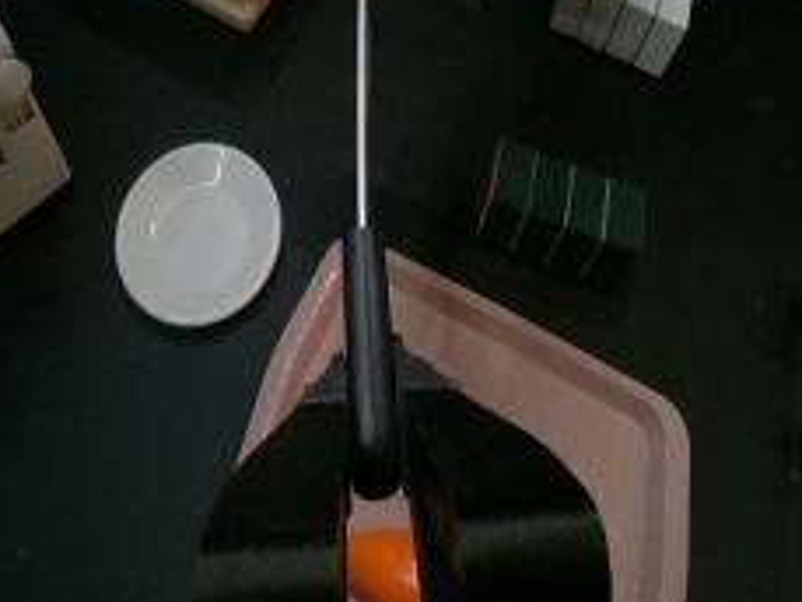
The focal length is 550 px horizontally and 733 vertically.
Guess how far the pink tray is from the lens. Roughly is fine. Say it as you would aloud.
Twenty-nine centimetres
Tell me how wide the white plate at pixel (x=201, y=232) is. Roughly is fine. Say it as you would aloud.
Nine centimetres
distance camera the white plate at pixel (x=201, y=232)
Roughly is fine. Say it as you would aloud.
Thirty-two centimetres
